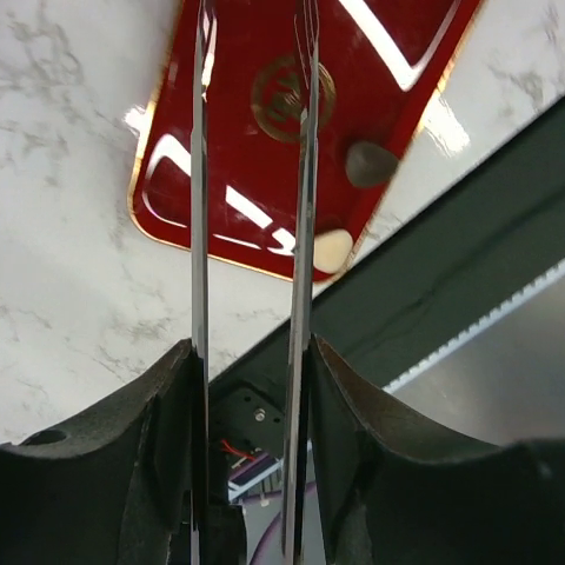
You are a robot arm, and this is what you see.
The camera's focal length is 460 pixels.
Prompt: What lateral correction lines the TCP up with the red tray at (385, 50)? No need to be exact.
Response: Right by 8 centimeters

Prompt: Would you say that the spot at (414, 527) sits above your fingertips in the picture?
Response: No

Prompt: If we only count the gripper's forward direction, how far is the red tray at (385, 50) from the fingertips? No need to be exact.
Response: 22 centimeters

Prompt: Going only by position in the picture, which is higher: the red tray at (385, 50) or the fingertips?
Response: The red tray at (385, 50)

